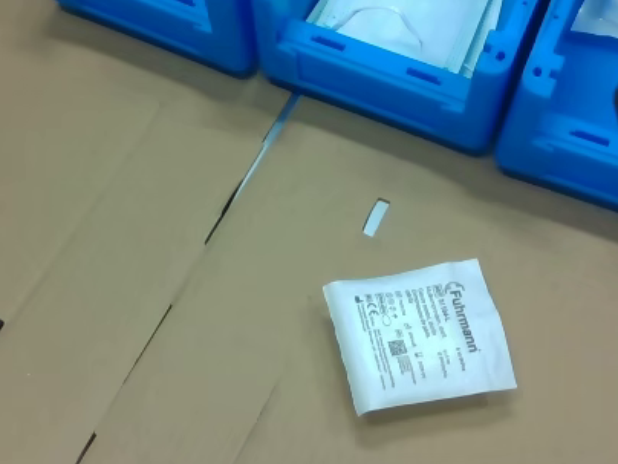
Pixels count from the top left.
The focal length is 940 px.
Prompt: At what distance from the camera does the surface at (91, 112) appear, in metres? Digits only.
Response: 0.596

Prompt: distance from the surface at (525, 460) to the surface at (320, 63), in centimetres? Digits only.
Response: 24.7

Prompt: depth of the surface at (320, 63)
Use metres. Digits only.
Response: 0.558

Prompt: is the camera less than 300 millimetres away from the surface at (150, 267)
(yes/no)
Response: No.

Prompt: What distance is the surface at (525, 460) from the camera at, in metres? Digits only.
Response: 0.494

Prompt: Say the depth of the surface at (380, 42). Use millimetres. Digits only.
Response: 595

